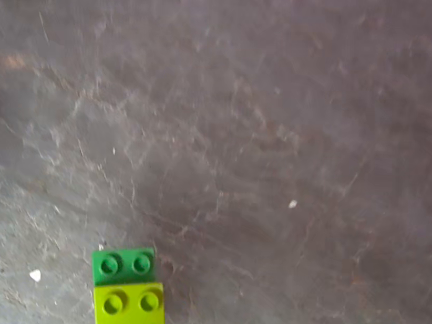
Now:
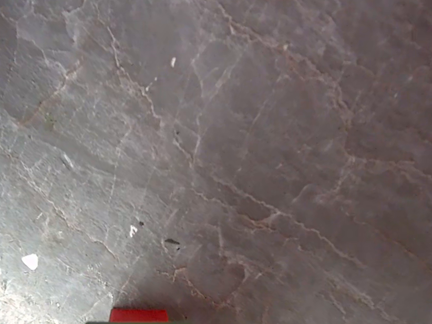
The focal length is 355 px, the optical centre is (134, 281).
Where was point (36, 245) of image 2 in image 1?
[39, 264]
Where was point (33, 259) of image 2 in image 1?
[37, 273]
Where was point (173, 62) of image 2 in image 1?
[114, 151]
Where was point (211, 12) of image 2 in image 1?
[131, 125]
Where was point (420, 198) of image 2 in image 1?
[263, 212]
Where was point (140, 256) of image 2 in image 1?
hidden
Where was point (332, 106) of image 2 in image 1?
[204, 167]
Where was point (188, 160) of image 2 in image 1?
[129, 203]
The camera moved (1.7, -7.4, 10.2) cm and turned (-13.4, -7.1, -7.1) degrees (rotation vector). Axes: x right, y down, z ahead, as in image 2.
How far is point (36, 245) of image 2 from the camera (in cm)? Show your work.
In image 1: (39, 264)
Lens distortion: small
Without the rotation = (39, 264) rotated by (13.4, 7.1, 7.1) degrees = (90, 171)
Parallax in y = 171 − 245 = -74 px
Pixels from centre = 171 − 281 = -110 px
Depth = (focal length × move down − pixels from centre × move ahead) ÷ parallax = (355 × (-7.4) − (-110) × 10.2) ÷ (-74) = (-2627 − (-1122)) ÷ (-74) = -1505 ÷ (-74) = 20.3 cm
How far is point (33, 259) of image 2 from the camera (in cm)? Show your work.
In image 1: (37, 273)
Lens distortion: small
Without the rotation = (37, 273) rotated by (13.4, 7.1, 7.1) degrees = (87, 180)
Parallax in y = 180 − 259 = -79 px
Pixels from centre = 180 − 281 = -101 px
Depth = (focal length × move down − pixels from centre × move ahead) ÷ parallax = (355 × (-7.4) − (-101) × 10.2) ÷ (-79) = (-2627 − (-1030.2)) ÷ (-79) = -1596.8 ÷ (-79) = 20.2 cm
